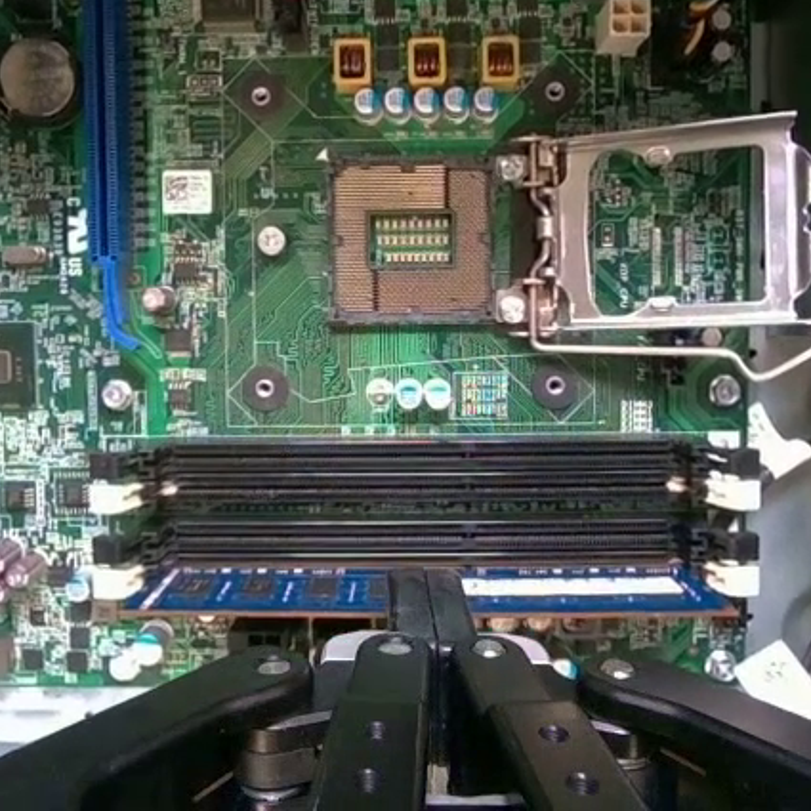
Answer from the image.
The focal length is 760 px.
Measured across, the open processor socket comes to 4.0 cm.
The open processor socket lies at roughly 19.4 cm from the camera.
From the viewpoint of this photo, the ram is 17.5 cm away.
